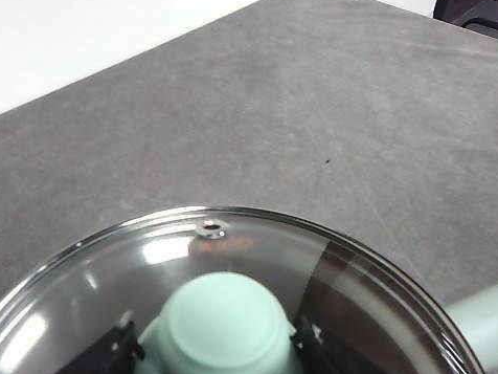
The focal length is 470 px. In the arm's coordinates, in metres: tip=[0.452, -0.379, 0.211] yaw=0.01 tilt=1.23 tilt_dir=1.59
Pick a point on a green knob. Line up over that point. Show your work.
Green knob: at (222, 354)
Where the gripper would land: (223, 333)
Gap right in the image: about 0.001 m
Gap up in the image: about -0.014 m
Image right, in the arm's axes = (cos(yaw), sin(yaw)) = (cos(0.01), sin(0.01)) = (1.000, 0.010)
Image up, in the arm's axes = (-sin(yaw), cos(yaw)) = (-0.010, 1.000)
Move = gap right * image right + gap up * image up = 0.001 * (1.000, 0.010) + (-0.014) * (-0.010, 1.000) = (0.001, -0.014) m
Target = tip + move = (0.452, -0.379) + (0.001, -0.014) = (0.453, -0.393) m
Distance to move = sqrt(0.001^2 + (-0.014)^2) = 0.014 m
Already lined up (within 0.02 m)? 0.014 < 0.02, so yes
